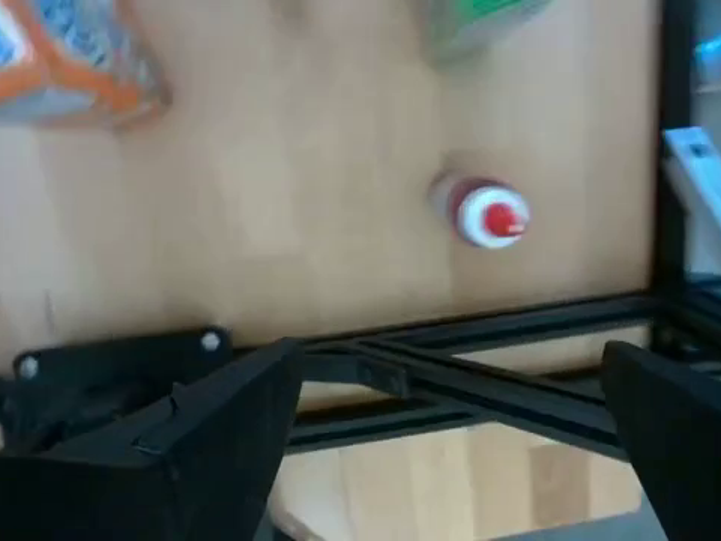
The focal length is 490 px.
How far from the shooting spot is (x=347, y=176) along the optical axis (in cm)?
30.6

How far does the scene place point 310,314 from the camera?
1.074 ft

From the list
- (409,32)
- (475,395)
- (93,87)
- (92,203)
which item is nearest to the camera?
(93,87)

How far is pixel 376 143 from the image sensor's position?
0.30 metres

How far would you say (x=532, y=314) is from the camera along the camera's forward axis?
31.7 centimetres

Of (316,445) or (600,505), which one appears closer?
(316,445)

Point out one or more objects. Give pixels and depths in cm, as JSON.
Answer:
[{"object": "black frame rail", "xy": [416, 353], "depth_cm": 28.0}]

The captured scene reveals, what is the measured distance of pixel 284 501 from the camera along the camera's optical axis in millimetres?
362

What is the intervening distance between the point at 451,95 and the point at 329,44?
0.256 feet

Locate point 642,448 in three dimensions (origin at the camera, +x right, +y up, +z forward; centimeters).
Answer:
(5.3, -3.3, 8.6)

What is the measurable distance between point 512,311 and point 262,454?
26.9cm

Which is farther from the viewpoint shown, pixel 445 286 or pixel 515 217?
pixel 445 286

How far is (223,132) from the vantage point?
0.30m

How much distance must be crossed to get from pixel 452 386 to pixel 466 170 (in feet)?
0.45

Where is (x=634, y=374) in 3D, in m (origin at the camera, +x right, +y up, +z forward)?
(0.052, -0.020, 0.088)

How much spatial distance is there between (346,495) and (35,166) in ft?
0.97

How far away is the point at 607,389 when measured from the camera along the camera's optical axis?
100 mm

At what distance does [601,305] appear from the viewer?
317mm
